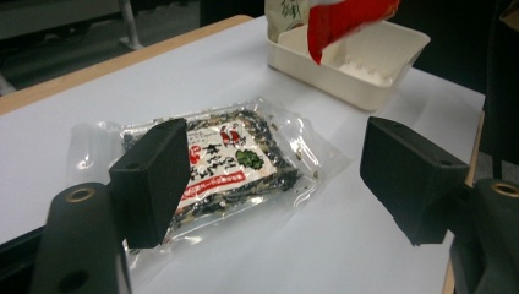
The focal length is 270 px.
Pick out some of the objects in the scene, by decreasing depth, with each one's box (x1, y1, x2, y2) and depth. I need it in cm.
- white plastic basket: [268, 21, 430, 110], 49.9 cm
- clear plastic food packet: [67, 99, 349, 270], 29.9 cm

